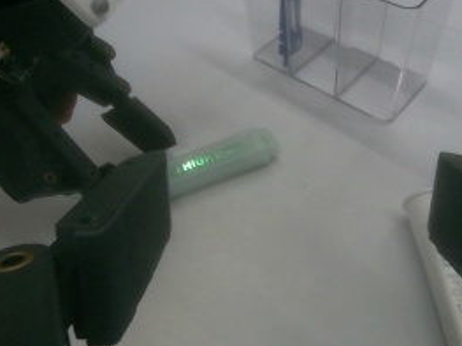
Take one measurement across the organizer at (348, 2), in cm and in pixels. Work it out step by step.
Actual size ≈ 13.2 cm
Edge pixels: (250, 29), (441, 29)
Size in the image = 441 - 250 = 191 px
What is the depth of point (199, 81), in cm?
30.2
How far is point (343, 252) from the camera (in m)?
0.203
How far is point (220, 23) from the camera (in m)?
0.350
